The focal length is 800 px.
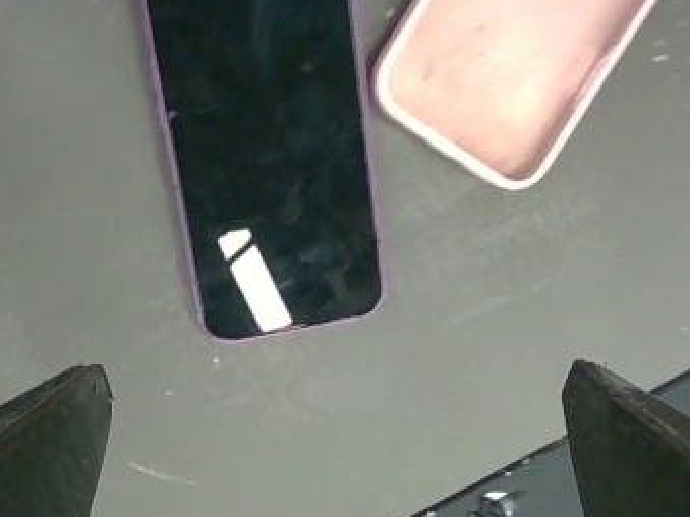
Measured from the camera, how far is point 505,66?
298mm

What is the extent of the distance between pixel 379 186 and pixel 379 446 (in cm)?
10.7

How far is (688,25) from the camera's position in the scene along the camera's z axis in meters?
0.315

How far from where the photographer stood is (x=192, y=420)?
0.303m

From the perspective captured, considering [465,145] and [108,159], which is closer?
[108,159]

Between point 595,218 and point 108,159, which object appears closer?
point 108,159

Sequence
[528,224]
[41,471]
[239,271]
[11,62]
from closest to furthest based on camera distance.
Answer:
[41,471] → [11,62] → [239,271] → [528,224]

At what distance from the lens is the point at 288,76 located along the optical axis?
0.912 feet

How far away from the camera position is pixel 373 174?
0.298m

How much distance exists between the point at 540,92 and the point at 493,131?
2.3cm

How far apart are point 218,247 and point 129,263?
0.107 ft

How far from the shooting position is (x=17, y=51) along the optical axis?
10.24 inches

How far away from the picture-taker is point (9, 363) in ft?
0.923

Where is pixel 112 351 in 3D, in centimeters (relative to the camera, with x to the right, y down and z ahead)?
(-8.5, 3.4, 28.9)

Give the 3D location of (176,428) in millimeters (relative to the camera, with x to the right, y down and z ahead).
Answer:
(-65, 65, 302)

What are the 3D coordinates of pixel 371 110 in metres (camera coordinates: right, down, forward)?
(0.009, -0.054, 0.293)

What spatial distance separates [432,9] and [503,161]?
0.206 feet

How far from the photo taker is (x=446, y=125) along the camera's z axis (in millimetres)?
298

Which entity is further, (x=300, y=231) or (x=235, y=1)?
(x=300, y=231)

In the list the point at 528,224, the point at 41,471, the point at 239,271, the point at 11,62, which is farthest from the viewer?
the point at 528,224

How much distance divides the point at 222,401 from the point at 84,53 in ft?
0.445

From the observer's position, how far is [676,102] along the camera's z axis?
32.1cm

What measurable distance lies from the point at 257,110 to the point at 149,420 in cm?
12.3
